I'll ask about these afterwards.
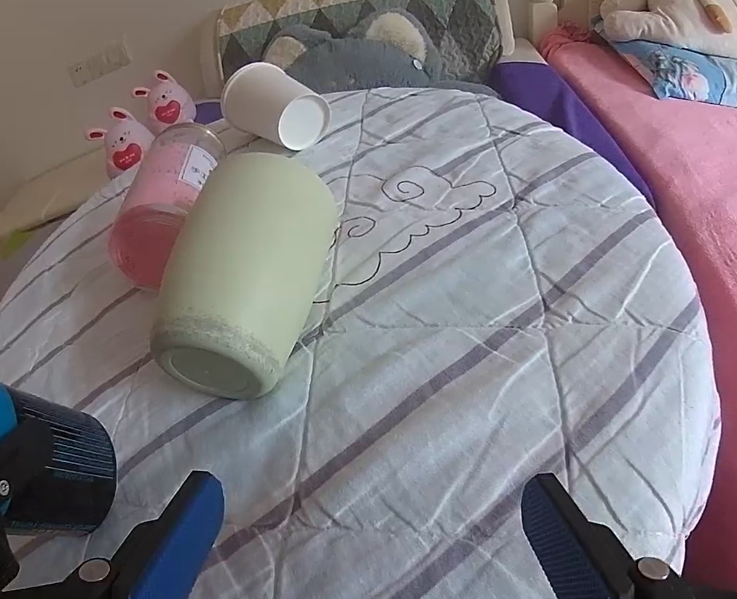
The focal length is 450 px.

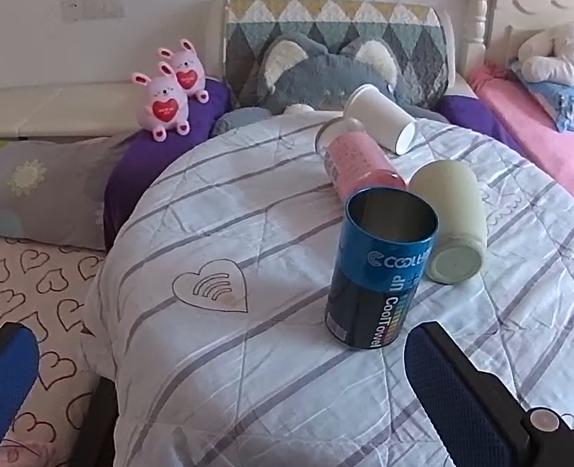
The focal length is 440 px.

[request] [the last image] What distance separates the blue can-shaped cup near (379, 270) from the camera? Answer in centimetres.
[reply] 28.2
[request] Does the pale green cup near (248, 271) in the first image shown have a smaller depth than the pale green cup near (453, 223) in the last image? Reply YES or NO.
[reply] YES
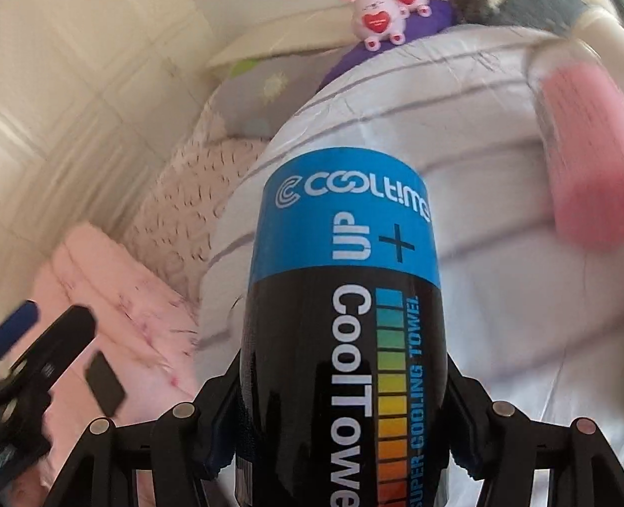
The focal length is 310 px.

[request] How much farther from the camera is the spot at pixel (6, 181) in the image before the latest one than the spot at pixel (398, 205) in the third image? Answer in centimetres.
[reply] 94.8
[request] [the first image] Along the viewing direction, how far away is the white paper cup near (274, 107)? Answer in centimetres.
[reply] 34.1
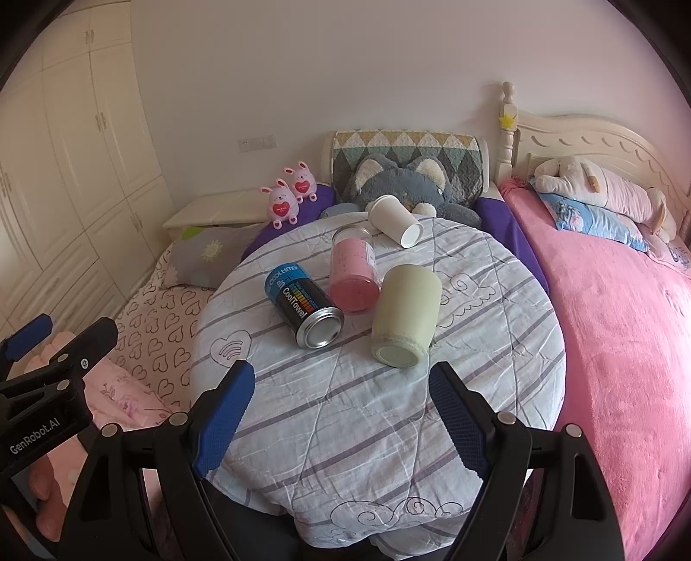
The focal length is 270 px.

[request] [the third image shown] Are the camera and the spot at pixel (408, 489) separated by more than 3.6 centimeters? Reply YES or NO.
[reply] YES
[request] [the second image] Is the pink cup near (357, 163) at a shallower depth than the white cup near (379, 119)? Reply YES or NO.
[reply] YES
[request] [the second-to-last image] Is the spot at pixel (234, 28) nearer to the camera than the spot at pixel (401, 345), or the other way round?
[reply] spot at pixel (401, 345)
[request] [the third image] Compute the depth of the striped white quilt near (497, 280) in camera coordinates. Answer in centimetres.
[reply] 13.0
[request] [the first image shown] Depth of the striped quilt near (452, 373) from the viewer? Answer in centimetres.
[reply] 18.6
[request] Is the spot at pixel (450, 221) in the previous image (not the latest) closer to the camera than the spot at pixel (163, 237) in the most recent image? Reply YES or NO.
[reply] YES
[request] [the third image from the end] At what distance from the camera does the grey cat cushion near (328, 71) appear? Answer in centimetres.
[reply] 108.4
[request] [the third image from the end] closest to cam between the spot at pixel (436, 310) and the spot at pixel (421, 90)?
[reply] spot at pixel (436, 310)
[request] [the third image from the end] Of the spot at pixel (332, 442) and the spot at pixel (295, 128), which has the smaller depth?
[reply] spot at pixel (332, 442)
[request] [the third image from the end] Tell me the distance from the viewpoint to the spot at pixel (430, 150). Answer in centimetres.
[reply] 59.2
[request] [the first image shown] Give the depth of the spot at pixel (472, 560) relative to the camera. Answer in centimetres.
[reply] 13.0
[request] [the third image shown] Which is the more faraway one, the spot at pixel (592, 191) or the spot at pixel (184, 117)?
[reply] spot at pixel (184, 117)
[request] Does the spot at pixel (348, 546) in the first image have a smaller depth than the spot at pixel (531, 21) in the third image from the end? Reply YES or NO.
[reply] YES
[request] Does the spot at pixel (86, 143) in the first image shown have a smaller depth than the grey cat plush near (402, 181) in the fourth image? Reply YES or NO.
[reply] NO
